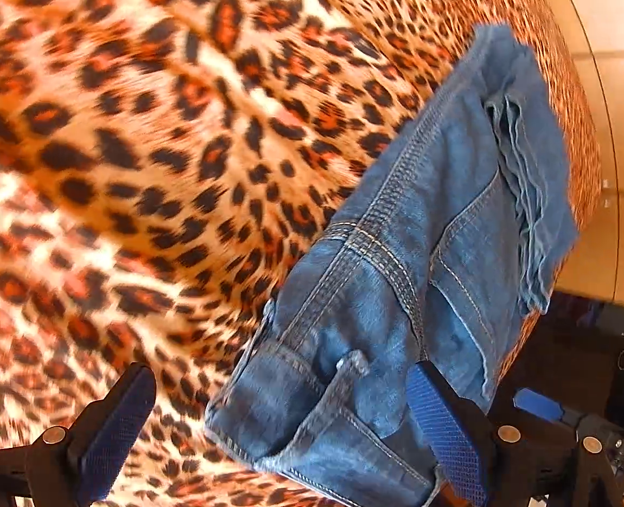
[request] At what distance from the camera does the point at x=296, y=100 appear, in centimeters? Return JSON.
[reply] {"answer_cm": 16.3}
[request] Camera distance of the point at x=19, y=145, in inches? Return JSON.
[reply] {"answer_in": 3.7}
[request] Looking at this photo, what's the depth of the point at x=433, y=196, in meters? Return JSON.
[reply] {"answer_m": 0.185}
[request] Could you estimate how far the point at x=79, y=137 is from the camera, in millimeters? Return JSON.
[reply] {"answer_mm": 109}
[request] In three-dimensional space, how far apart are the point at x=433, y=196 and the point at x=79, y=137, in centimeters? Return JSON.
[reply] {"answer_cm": 18.4}
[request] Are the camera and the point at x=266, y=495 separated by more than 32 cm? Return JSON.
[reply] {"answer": false}
